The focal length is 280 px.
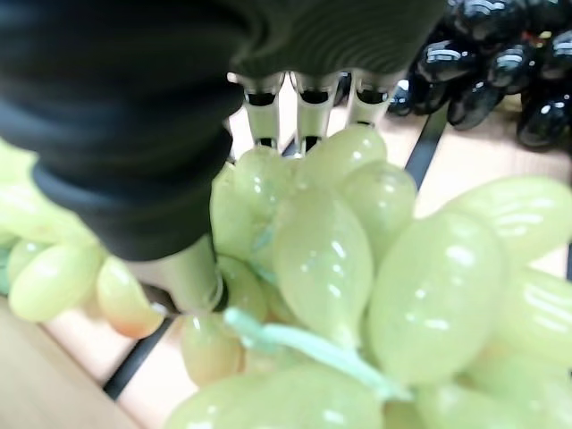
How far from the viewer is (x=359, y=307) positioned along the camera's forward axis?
7.9 centimetres

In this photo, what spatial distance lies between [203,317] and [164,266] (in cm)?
6.0

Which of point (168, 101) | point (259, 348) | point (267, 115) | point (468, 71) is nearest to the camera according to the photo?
point (168, 101)

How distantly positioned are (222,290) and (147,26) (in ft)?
0.266

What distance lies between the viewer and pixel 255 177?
0.418 ft

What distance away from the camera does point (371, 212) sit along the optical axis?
0.321 ft

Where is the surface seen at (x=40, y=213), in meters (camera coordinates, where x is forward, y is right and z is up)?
(0.158, -0.130, 0.009)

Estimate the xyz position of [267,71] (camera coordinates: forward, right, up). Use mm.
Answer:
(80, -2, 45)

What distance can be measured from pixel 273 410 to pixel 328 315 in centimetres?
2.8

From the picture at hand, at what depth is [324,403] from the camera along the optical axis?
6.9 centimetres

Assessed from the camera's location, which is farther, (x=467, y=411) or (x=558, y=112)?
(x=558, y=112)

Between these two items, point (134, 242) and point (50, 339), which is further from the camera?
point (50, 339)

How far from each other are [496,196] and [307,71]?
71mm

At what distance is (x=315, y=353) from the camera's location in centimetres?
7.7

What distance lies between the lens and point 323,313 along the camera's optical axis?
79 mm

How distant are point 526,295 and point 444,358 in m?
0.041

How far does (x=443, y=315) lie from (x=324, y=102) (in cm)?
10.3

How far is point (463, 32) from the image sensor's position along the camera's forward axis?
0.189m

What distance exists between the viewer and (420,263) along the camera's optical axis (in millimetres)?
77

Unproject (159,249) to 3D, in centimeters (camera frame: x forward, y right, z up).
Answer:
(6.9, -2.8, -0.5)

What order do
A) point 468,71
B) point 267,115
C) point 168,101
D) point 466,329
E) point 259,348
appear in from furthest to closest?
1. point 468,71
2. point 267,115
3. point 259,348
4. point 466,329
5. point 168,101

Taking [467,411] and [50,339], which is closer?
[467,411]

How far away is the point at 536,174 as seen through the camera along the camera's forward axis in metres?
0.199
